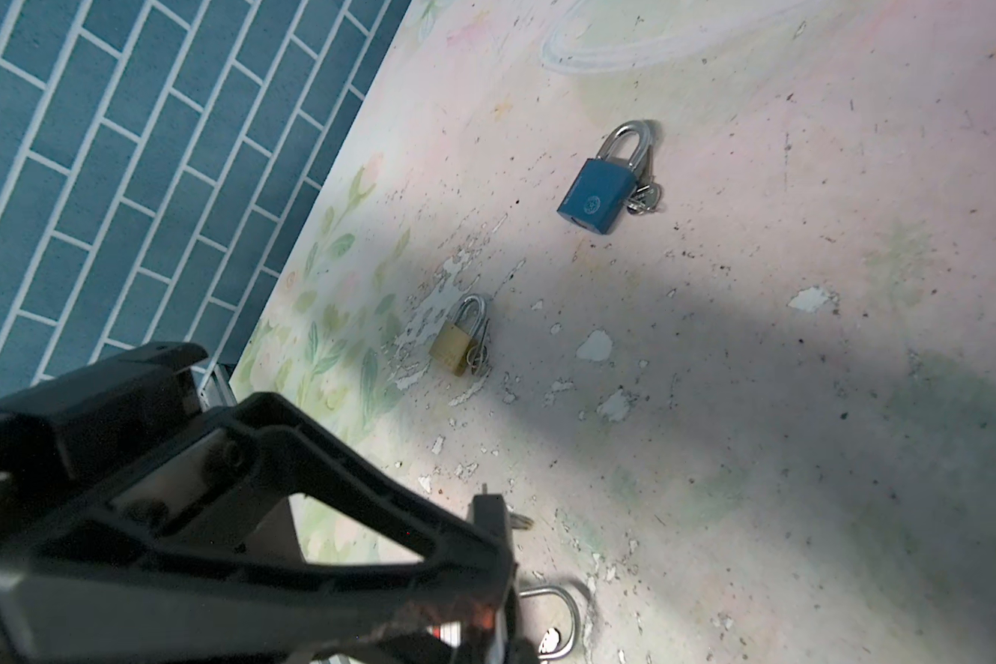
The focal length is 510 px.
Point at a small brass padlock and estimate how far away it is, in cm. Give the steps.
Position in the image: (459, 349)
Opposite edges: (447, 369), (486, 302)
Span in the image = √((486 − 447)² + (369 − 302)²) = 78 px
Real span ≈ 5.1 cm
Depth = focal length × real span / span in the image = 510 × 5.1 / 78 = 33.3 cm
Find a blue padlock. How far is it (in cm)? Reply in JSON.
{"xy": [604, 183], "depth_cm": 28.8}
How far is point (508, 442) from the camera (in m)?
0.298
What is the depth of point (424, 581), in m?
0.093
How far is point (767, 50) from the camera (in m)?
0.258
